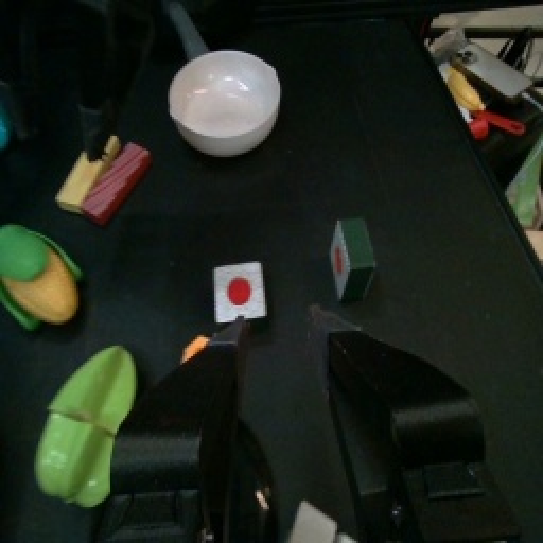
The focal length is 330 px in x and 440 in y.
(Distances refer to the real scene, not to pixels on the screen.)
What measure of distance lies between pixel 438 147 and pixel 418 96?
7.2cm

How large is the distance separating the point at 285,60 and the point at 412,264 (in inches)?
11.22

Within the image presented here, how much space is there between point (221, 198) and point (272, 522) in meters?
0.234

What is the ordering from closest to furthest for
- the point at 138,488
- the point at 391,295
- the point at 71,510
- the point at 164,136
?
the point at 138,488
the point at 71,510
the point at 391,295
the point at 164,136

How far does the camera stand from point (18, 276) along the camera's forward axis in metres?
0.259

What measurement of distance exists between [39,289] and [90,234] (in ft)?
0.260

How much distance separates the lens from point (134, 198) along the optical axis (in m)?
0.354

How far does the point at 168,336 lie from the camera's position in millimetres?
286

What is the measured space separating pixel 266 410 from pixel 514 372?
0.682ft

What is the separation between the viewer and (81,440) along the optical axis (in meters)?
0.201

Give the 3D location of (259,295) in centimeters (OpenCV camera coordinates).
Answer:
(-1.1, 1.4, 27.9)

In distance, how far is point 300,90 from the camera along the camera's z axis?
0.432 meters

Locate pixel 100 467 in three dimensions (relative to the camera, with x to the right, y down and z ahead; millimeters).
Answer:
(-109, 92, 209)

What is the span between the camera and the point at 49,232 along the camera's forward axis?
1.093ft

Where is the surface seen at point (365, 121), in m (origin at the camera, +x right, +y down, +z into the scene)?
(0.113, -0.138, 0.401)

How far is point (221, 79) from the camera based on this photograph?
414mm

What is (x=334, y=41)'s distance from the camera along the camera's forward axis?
1.582 ft

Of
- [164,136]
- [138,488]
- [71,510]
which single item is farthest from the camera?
[164,136]

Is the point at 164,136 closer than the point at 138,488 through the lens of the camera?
No

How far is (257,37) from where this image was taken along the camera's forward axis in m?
0.492

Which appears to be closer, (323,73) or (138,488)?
(138,488)

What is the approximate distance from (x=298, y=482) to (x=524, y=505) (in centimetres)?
16.1
